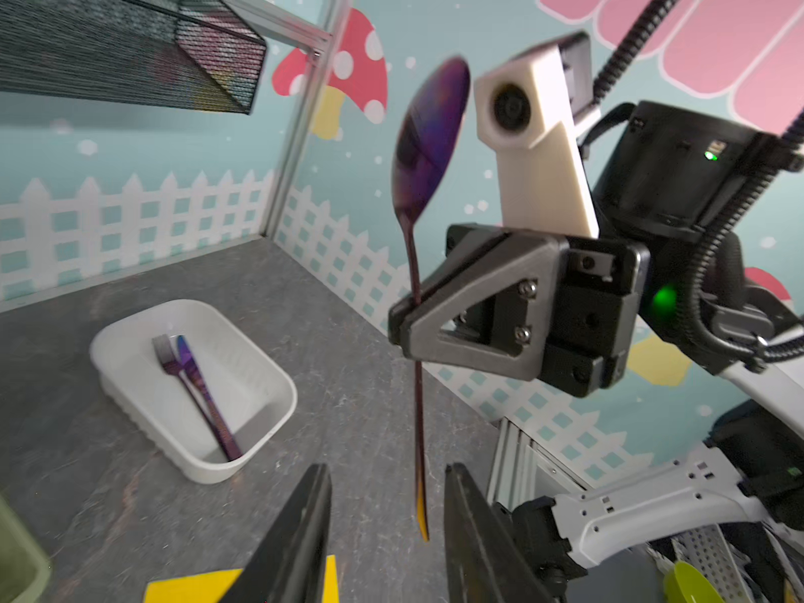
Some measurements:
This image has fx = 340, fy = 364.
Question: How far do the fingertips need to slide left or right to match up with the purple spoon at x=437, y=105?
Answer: Something like 18mm right.

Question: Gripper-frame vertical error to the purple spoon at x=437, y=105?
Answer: You'd move 89mm up.

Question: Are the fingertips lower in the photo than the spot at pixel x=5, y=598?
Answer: No.

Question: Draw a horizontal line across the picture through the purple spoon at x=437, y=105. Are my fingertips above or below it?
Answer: The fingertips appear below the purple spoon at x=437, y=105 in the picture.

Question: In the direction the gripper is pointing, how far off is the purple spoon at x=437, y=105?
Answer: Around 60mm forward.

